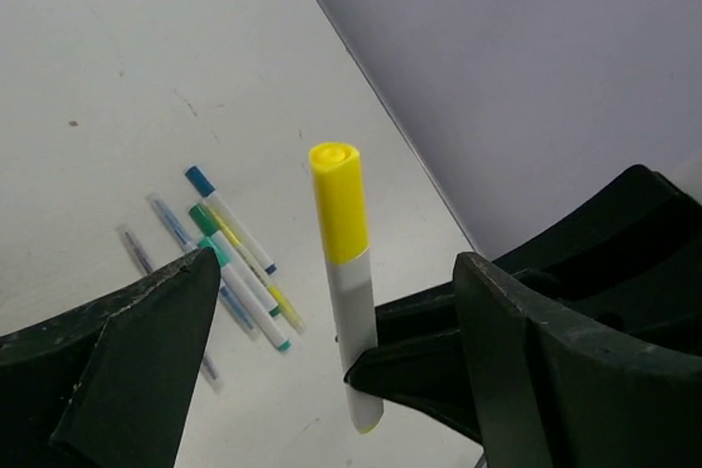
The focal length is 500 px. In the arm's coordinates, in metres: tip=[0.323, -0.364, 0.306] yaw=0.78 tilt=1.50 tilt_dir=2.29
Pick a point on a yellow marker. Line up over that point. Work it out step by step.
Yellow marker: pixel (334, 160)
Going straight down, the gripper lands at: (94, 411)
Offset right in the image ≈ -0.026 m, ignoring height (the point only appears right of the landing spot because of the viewpoint)
Offset up in the image ≈ 0.003 m
Image right, in the arm's axes = (cos(yaw), sin(yaw)) = (cos(0.78), sin(0.78)) = (0.711, 0.703)
Image up, in the arm's axes = (-sin(yaw), cos(yaw)) = (-0.703, 0.711)
Move = offset right × image right + offset up × image up = -0.026 × (0.711, 0.703) + 0.003 × (-0.703, 0.711) = (-0.021, -0.016) m
New position = tip + move = (0.323, -0.364) + (-0.021, -0.016) = (0.302, -0.380) m
Length of the move = √((-0.021)² + (-0.016)²) = 0.026 m
Lined up already (within 0.02 m)? 0.026 ≥ 0.02, so no
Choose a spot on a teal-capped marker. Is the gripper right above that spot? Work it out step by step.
Teal-capped marker: pixel (198, 213)
Going straight down, the gripper lands at: (94, 411)
Offset right in the image ≈ 0.038 m
Offset up in the image ≈ 0.169 m
Image right, in the arm's axes = (cos(yaw), sin(yaw)) = (cos(0.78), sin(0.78)) = (0.711, 0.703)
Image up, in the arm's axes = (-sin(yaw), cos(yaw)) = (-0.703, 0.711)
Move = offset right × image right + offset up × image up = 0.038 × (0.711, 0.703) + 0.169 × (-0.703, 0.711) = (-0.092, 0.147) m
New position = tip + move = (0.323, -0.364) + (-0.092, 0.147) = (0.231, -0.217) m
Length of the move = √((-0.092)² + 0.147²) = 0.173 m
Lined up (within 0.02 m)? 0.173 ≥ 0.02, so no
